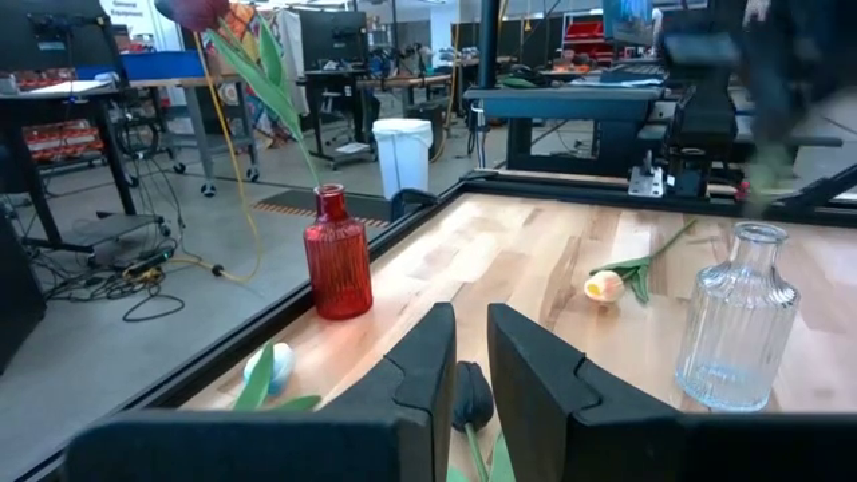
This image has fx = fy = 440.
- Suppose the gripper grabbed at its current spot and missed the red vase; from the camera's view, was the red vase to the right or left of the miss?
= left
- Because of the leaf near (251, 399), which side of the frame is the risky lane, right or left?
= left
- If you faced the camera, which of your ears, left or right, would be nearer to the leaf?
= right
